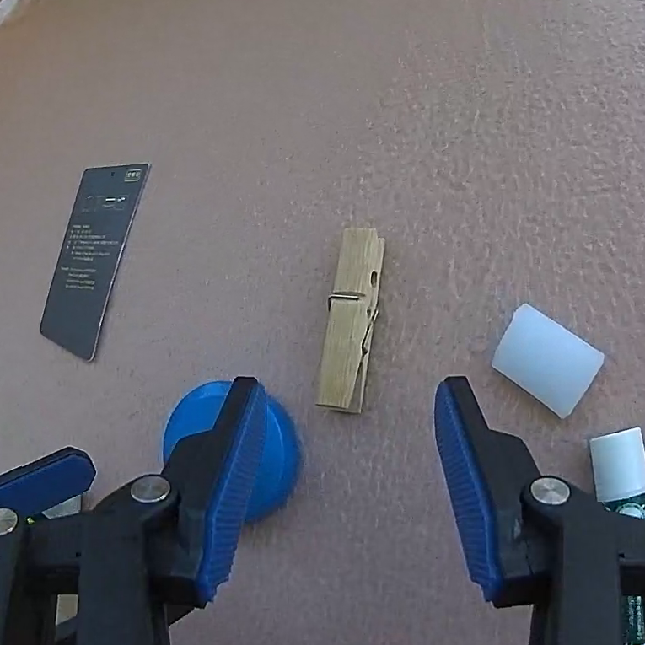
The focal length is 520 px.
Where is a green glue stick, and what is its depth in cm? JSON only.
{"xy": [615, 454], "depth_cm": 11.9}
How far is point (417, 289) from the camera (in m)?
0.171
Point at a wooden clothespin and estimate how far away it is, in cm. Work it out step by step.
Pixel: (352, 305)
Edges: (339, 410), (362, 228)
Span in the image = √((362 - 339)² + (410 - 228)²) = 183 px
True span ≈ 6.0 cm
Distance from the camera = focal length × true span / span in the image = 520 × 6.0 / 183 = 17.0 cm
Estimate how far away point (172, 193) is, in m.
0.228
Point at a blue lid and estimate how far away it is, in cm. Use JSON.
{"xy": [193, 416], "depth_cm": 16.7}
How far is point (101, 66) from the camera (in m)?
0.300
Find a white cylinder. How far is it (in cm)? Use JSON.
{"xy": [540, 355], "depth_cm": 13.9}
